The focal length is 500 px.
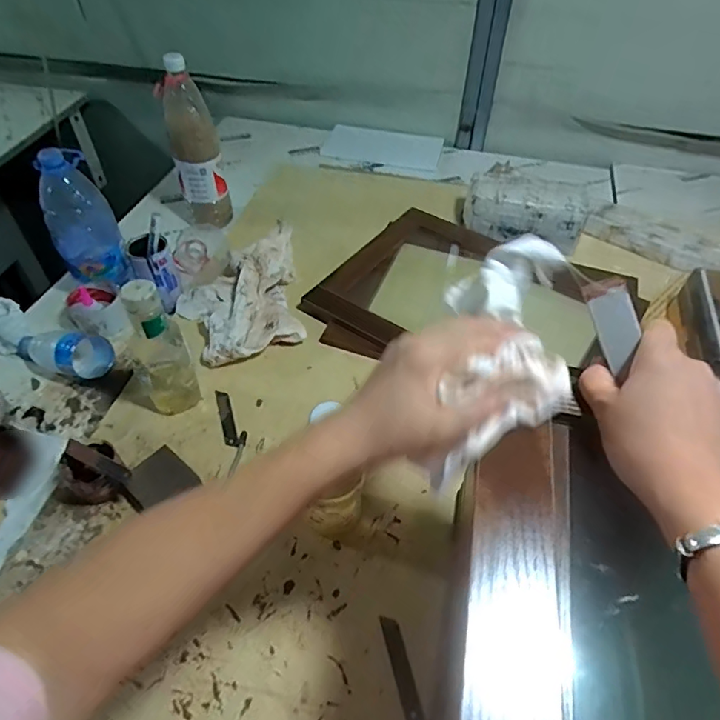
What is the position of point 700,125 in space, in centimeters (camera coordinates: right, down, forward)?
(80.0, -55.1, 117.7)

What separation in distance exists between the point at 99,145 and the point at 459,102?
1009 mm

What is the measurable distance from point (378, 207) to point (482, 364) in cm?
80.5

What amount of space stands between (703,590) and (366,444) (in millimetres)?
185

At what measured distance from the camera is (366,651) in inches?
20.26

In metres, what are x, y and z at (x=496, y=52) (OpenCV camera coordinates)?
(0.304, -0.685, 1.115)

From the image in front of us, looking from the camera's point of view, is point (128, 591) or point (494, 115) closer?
point (128, 591)

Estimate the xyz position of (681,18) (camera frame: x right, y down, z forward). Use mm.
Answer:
(676, -719, 1054)

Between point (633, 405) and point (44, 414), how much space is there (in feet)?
2.43

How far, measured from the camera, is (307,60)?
1376mm

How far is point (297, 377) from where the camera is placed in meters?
0.77

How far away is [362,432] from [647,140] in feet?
4.16

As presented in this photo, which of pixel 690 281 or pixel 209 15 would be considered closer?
pixel 690 281

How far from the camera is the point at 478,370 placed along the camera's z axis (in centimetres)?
31.1

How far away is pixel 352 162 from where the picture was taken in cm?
121.6

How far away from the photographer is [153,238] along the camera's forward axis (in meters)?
0.78

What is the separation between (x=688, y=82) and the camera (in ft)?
3.71

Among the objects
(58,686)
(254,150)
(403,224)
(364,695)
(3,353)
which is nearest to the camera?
(58,686)

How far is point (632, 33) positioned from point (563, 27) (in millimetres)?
151

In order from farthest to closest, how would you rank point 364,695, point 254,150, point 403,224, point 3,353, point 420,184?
point 254,150
point 420,184
point 403,224
point 3,353
point 364,695

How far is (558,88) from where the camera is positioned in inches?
45.40

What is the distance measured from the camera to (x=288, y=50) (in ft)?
4.46

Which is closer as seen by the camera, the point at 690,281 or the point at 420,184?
the point at 690,281
